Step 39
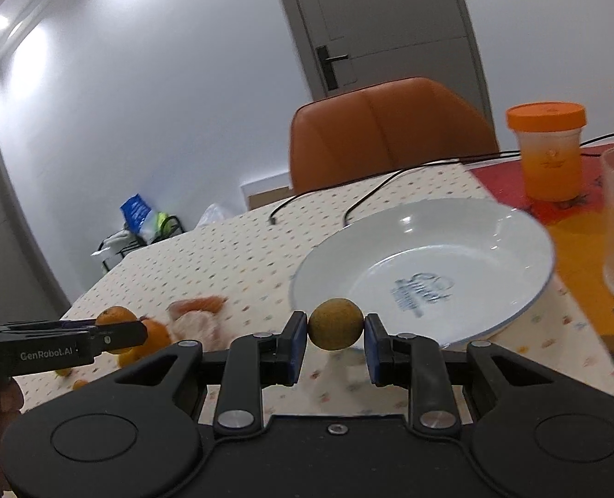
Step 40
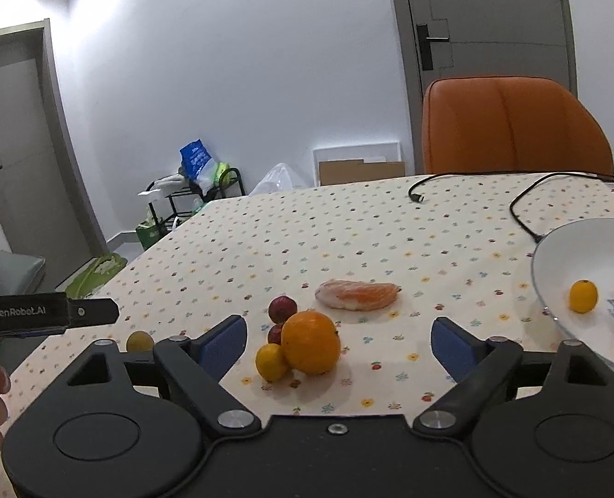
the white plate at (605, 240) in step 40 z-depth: 0.2 metres
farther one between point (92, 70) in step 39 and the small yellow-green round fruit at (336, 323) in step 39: point (92, 70) in step 39
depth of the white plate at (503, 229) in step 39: 0.3 metres
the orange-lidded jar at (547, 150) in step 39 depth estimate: 0.3 metres
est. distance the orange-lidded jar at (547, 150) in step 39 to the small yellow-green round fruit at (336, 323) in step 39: 0.3 metres
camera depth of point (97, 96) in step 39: 1.8 metres
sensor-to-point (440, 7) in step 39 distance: 1.3 metres
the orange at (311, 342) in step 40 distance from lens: 0.2 metres
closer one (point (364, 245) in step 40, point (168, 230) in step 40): point (364, 245) in step 40
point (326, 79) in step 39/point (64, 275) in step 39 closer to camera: point (326, 79) in step 39
